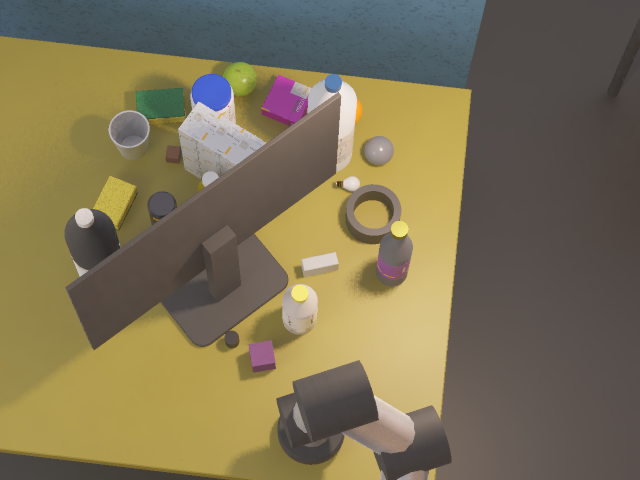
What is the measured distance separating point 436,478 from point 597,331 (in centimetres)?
51.9

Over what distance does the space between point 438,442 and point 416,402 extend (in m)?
0.532

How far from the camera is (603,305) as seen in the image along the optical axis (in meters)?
3.640

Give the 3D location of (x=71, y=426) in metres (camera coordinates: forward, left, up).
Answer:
(2.805, 0.450, -0.338)

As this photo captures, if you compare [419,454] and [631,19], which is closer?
[419,454]

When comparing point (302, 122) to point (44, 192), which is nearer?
point (302, 122)

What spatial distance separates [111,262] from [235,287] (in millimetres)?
490

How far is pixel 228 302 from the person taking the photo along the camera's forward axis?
9.449 ft

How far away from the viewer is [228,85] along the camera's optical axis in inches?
113.18

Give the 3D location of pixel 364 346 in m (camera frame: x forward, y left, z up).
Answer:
(2.866, -0.082, -0.197)

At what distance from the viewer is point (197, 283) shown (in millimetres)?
2892

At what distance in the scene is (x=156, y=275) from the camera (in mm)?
2613

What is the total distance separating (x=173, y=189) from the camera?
296.6cm

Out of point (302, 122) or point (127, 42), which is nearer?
point (302, 122)

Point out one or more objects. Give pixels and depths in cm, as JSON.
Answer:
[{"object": "sponge", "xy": [161, 105], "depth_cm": 299.3}, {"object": "block", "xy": [319, 264], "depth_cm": 287.9}]

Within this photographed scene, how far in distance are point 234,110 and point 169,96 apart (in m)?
0.145

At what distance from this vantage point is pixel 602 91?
150.78 inches

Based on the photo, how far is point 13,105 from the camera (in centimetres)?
302.1
